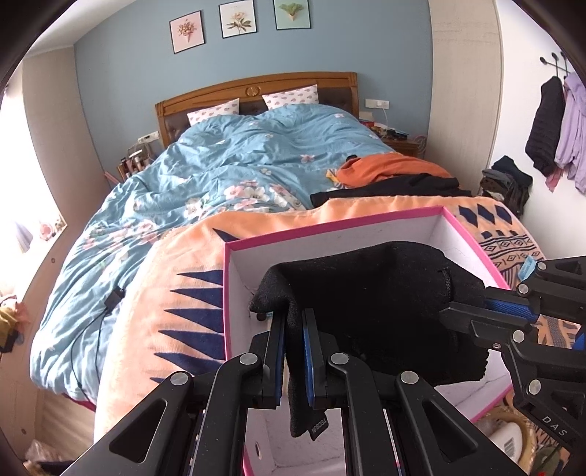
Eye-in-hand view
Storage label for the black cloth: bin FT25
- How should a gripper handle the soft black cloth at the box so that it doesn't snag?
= Pinch a fold of the cloth gently and lift it slowly clear of the box edges.
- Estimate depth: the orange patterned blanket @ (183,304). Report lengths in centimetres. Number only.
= 31.5
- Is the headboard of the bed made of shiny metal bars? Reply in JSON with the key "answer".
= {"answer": "no"}
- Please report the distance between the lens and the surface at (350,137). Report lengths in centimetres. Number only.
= 104.3
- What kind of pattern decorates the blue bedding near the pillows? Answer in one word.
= Floral
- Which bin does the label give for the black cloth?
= The label says the black cloth goes in bin FT25.
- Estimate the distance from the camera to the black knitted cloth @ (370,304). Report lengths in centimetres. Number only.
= 13.7
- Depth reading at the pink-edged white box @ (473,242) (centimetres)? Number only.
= 21.5
